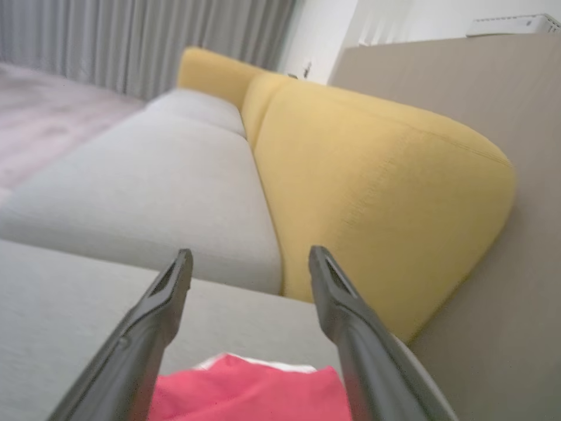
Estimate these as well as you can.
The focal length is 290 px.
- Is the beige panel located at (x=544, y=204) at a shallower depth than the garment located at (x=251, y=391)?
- No
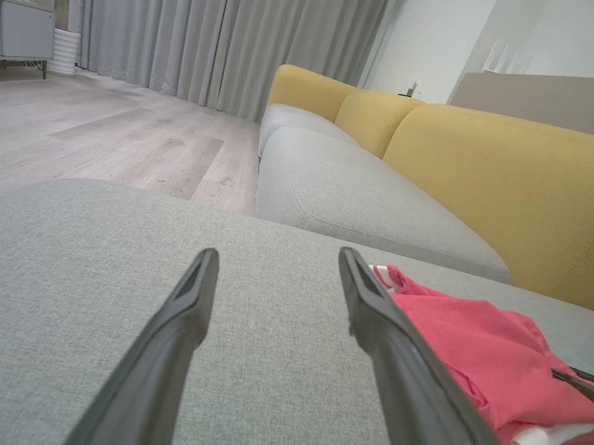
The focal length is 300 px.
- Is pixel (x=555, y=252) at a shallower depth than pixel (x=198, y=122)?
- Yes
